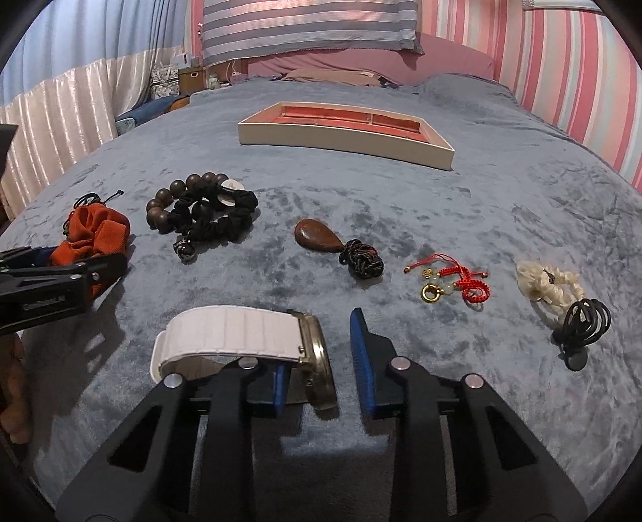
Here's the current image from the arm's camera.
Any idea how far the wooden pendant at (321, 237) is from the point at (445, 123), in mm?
It comes to 734 mm.

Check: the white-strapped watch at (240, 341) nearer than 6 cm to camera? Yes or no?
No.

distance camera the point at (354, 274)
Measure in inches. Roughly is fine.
The depth is 7 in.

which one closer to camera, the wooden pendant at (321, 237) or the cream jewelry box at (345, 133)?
Looks like the wooden pendant.

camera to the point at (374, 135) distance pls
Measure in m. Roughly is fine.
The camera is 0.31 m from the point at (374, 135).

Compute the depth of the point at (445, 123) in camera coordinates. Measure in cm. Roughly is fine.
Around 64 cm.

